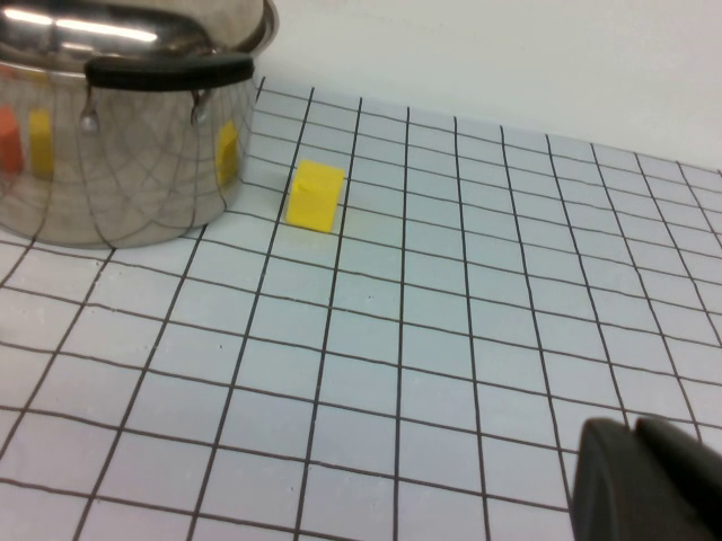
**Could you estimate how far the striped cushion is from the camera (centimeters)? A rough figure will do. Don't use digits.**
Not in this picture

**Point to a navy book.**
Not in this picture

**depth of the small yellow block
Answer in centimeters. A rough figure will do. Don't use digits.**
Fifty-seven centimetres

